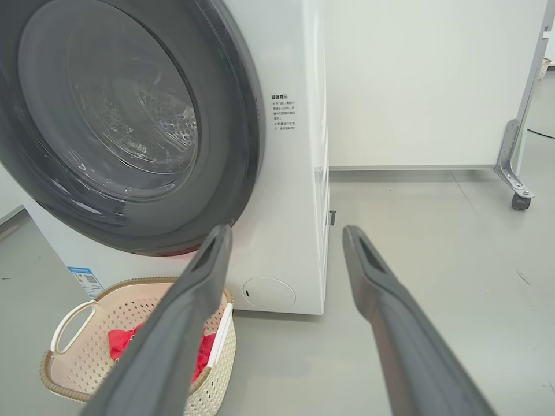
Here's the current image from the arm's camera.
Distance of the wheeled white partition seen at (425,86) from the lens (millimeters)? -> 864
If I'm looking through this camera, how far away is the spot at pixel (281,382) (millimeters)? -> 495
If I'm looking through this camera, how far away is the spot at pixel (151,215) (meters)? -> 0.465
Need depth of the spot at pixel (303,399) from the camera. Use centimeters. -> 46.5
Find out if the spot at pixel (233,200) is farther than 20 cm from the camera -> yes
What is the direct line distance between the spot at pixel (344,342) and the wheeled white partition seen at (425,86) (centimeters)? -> 77.3
